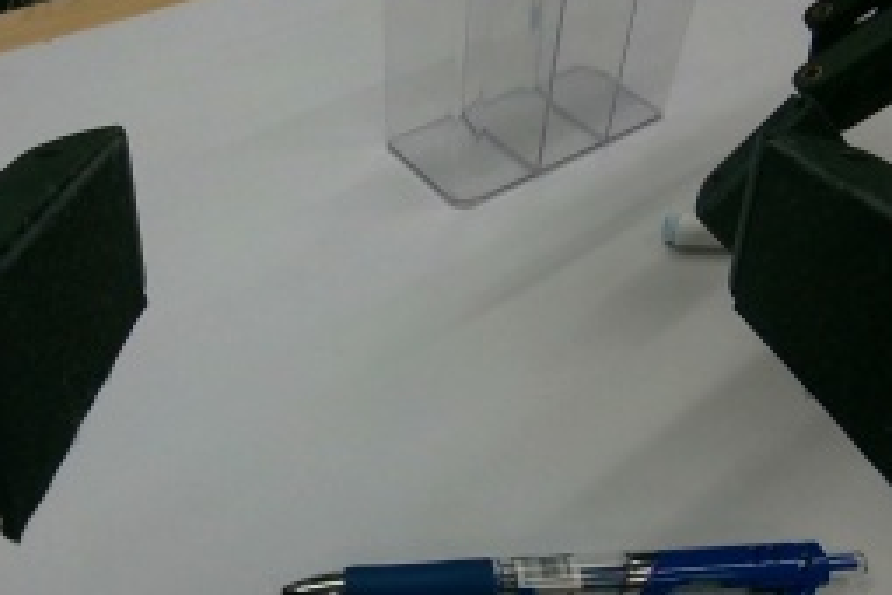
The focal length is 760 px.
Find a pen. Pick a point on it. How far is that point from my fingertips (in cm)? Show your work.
Where the fingertips would meet: at (418, 170), depth ≈ 10.8 cm
Pen: at (571, 582), depth ≈ 19.6 cm
Forward = object depth - fingertip depth = 19.6 - 10.8 = 8.8 cm
Right of the fingertips ≈ 4.4 cm
Down from the fingertips ≈ 10.3 cm
Total distance = √(forward² + right² + down²) = √(8.8² + 4.4² + 10.3²) = 14.2 cm
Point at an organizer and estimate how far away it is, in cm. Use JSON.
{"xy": [547, 47], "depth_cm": 29.1}
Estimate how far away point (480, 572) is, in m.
0.195
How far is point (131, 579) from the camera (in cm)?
20.5
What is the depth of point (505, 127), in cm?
30.7
